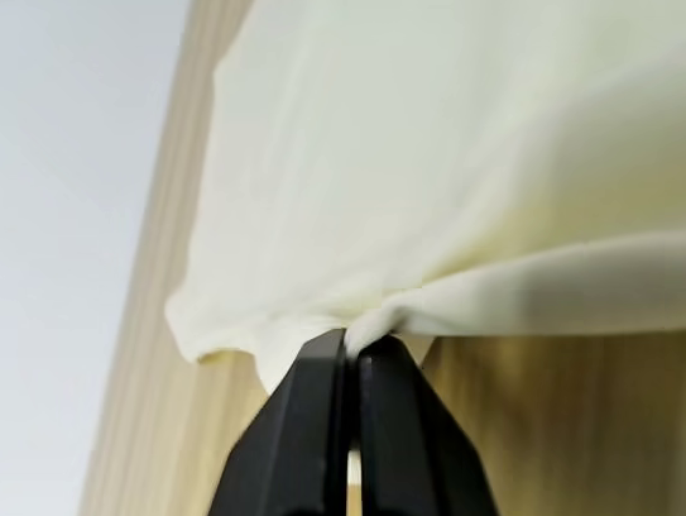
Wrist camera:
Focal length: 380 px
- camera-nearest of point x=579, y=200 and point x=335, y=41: Point x=579, y=200
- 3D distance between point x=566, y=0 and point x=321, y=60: 128 mm
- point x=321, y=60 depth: 212 mm
